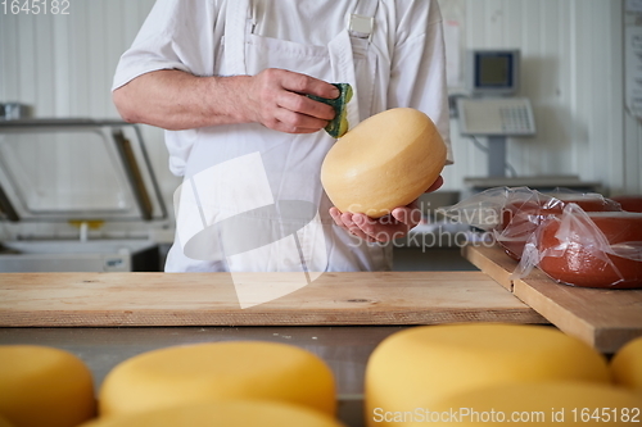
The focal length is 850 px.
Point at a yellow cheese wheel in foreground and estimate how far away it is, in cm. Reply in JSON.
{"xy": [470, 362], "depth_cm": 82.7}
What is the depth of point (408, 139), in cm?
118.4
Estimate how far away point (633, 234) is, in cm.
112.8
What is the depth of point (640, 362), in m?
0.843
